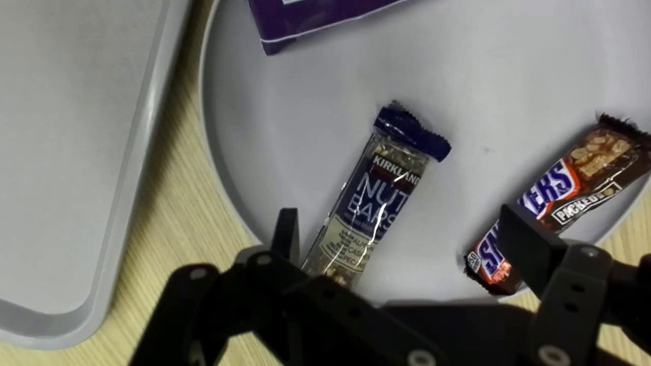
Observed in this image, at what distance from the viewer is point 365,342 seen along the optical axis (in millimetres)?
74

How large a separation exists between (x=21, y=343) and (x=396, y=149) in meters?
0.300

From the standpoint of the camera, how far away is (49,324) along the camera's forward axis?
0.274 metres

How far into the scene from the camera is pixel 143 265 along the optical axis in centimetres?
26.5

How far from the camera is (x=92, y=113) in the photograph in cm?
23.0

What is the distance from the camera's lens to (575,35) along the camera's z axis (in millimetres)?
205

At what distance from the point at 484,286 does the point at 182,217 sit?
0.654 ft

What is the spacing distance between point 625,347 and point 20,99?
0.443m

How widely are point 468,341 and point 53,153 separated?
0.266 meters

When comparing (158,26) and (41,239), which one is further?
(41,239)

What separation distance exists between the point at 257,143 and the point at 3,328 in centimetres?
23.1

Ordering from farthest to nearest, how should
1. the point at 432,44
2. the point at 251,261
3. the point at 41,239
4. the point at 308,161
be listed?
the point at 41,239 → the point at 308,161 → the point at 432,44 → the point at 251,261

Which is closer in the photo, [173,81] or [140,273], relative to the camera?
[173,81]

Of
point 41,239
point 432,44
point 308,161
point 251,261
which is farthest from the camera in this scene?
point 41,239

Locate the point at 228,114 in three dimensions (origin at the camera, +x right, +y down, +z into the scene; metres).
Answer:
(-0.060, -0.038, 0.221)

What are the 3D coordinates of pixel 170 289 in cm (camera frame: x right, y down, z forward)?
(-4.2, 2.9, 9.8)

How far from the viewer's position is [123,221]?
235mm

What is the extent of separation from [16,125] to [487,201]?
11.91 inches

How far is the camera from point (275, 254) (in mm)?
115

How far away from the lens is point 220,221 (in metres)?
0.252

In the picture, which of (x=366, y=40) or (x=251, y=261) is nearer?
(x=251, y=261)

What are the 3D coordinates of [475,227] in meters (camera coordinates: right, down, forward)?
(0.095, 0.032, 0.241)

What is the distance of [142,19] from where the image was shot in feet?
0.697
